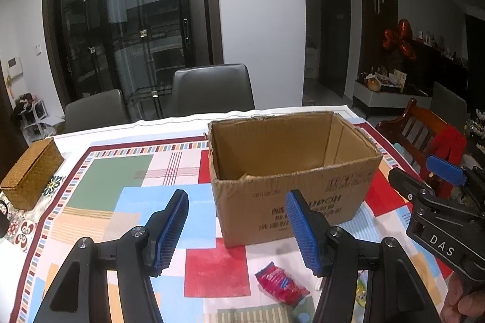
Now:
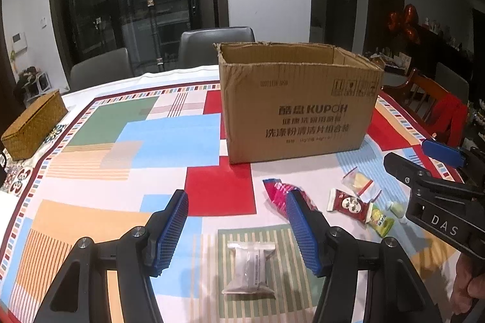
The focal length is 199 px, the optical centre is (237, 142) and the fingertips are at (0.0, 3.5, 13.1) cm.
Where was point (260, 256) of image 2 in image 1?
out of view
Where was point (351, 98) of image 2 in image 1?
[346, 188]
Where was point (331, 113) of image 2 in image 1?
[324, 204]
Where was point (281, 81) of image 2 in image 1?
[274, 191]
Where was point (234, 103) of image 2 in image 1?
[227, 210]
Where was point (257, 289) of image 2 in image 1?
out of view
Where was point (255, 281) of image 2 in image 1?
out of view
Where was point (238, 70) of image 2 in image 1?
[230, 187]
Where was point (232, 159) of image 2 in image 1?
[227, 243]
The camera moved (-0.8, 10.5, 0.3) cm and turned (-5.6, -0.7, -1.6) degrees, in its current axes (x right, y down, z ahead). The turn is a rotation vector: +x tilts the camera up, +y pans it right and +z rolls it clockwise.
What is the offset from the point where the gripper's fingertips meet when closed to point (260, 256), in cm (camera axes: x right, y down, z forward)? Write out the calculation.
Match in image 1: out of view, so can't triangulate
Depth by eye ≈ 17.1 cm
Right of the camera ≈ 2.3 cm
Down from the camera ≈ 11.2 cm
Offset = (right, down, depth) - fingertips = (2.3, 11.2, 17.1) - (0.0, 3.5, 13.1) = (2.3, 7.7, 4.0) cm
Between the fingers? no
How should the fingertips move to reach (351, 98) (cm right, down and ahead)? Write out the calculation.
Match in image 1: (346, 188)
Lens distortion: too large to triangulate
Depth by eye ≈ 23.8 cm
Right of the camera ≈ 15.9 cm
Down from the camera ≈ -6.1 cm
Offset = (right, down, depth) - fingertips = (15.9, -6.1, 23.8) - (0.0, 3.5, 13.1) = (15.9, -9.6, 10.7) cm
Between the fingers? no
